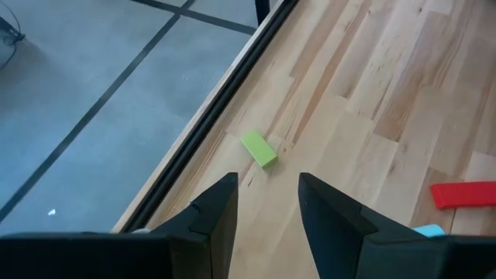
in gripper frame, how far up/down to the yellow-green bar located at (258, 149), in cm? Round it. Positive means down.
9
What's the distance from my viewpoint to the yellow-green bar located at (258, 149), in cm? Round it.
38
